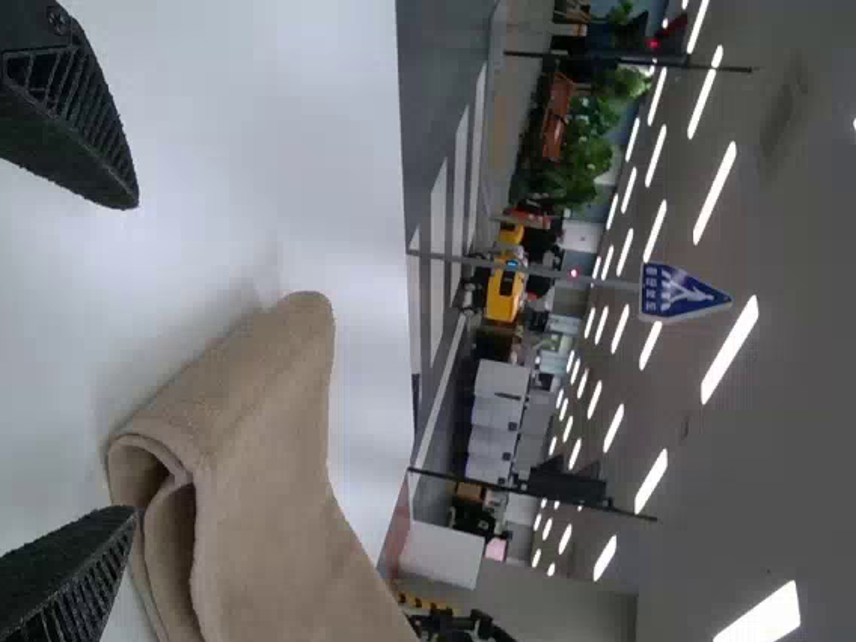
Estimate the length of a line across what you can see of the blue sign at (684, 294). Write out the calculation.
True size ≈ 47.6 cm
Opposite edges: (639, 290), (729, 298)
Apparent size = √((729 - 639)² + (298 - 290)²) = 90 px
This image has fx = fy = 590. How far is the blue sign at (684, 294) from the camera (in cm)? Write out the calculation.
Depth = focal length · true size / apparent size = 590 · 47.6 / 90 = 312.0 cm
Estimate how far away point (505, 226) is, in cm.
900.8
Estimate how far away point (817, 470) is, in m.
3.459
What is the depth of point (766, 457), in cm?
413.6
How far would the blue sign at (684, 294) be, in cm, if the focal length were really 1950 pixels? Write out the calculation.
Depth = focal length · true size / apparent size = 1950 · 47.6 / 90 = 1031.3 cm
